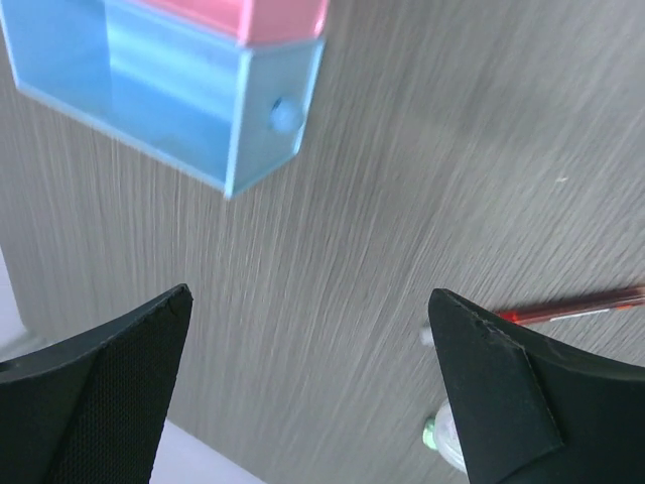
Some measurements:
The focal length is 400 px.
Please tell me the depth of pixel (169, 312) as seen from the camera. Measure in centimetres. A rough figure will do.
The depth is 13 cm.
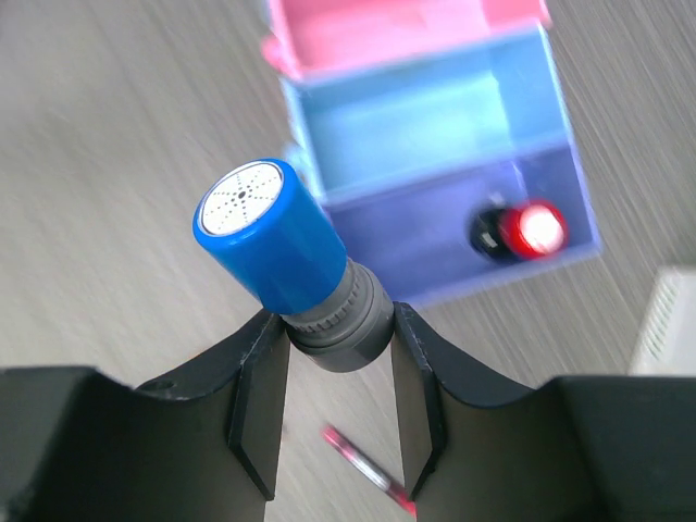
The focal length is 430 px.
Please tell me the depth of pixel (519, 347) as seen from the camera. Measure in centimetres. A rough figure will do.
The depth is 34 cm.
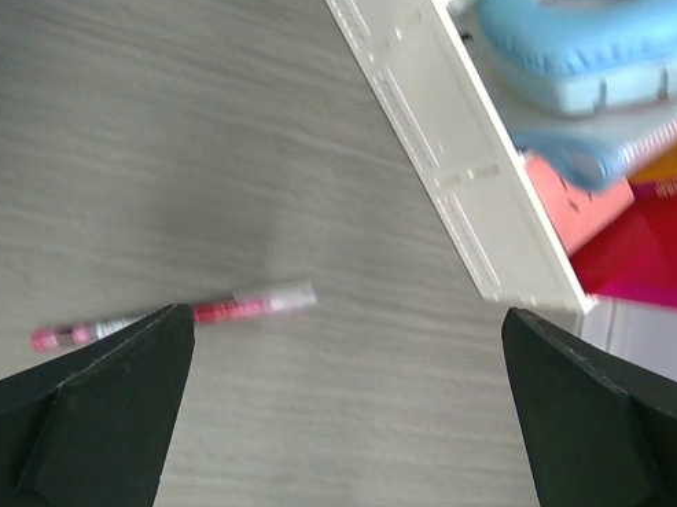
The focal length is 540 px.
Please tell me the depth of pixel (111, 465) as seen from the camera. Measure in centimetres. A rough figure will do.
The depth is 10 cm.
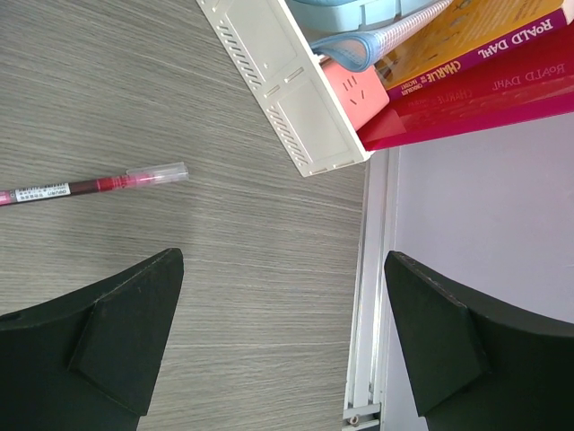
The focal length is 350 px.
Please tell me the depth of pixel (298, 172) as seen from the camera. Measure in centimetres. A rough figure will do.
The depth is 34 cm.
